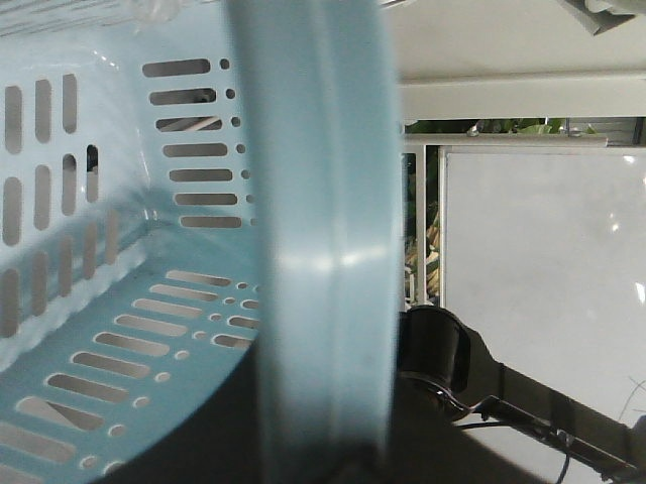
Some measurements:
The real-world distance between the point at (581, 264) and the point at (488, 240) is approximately 17.8cm.
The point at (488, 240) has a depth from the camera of 103.0cm.
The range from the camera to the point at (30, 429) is 23.0cm.
